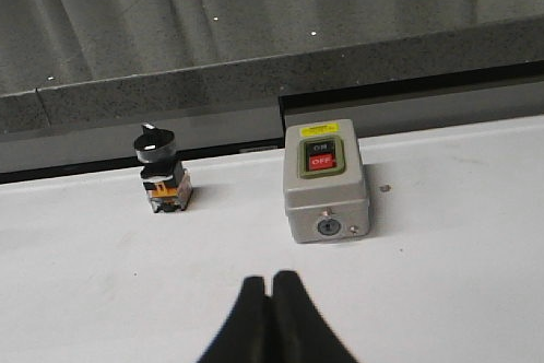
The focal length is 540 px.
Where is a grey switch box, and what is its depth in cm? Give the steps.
Location: (326, 191)
Endpoints: (283, 187), (363, 176)
Size in the image = √((363 − 283)² + (187 − 176)²) = 81 px
Physical size ≈ 5.6 cm
Depth = focal length × physical size ÷ size in the image = 540 × 5.6 ÷ 81 = 37.3 cm
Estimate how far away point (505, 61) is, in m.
0.459
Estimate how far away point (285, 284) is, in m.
0.106
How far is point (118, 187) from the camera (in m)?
0.518
